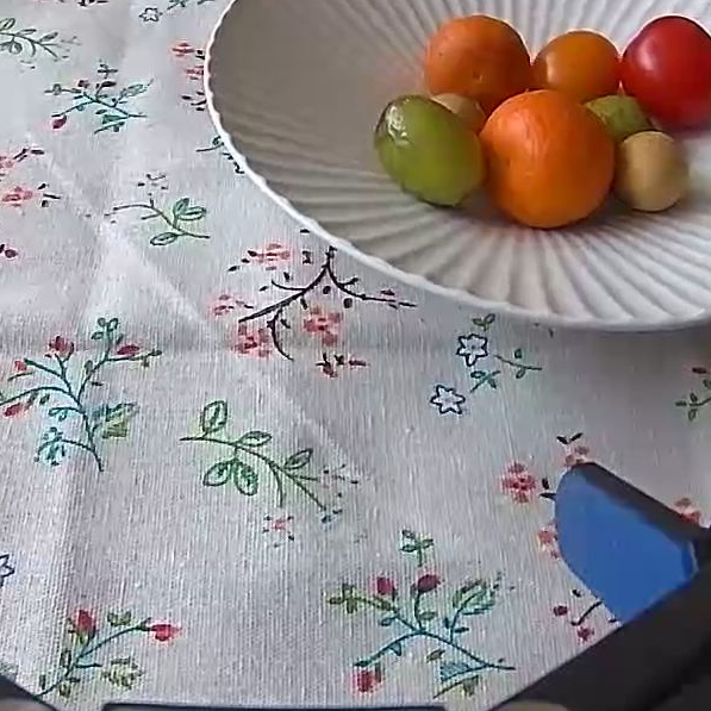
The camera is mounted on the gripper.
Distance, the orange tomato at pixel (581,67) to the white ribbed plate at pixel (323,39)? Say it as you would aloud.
Nine centimetres
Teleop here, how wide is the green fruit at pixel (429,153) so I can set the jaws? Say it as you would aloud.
Three centimetres
